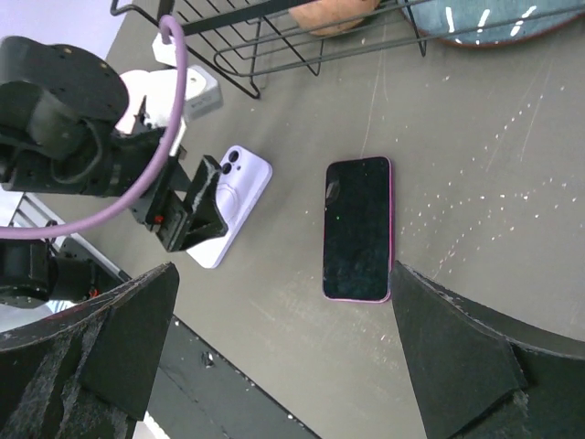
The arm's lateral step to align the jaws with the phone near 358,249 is 6.9 centimeters to the right.
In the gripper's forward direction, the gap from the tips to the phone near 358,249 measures 12.6 centimeters.
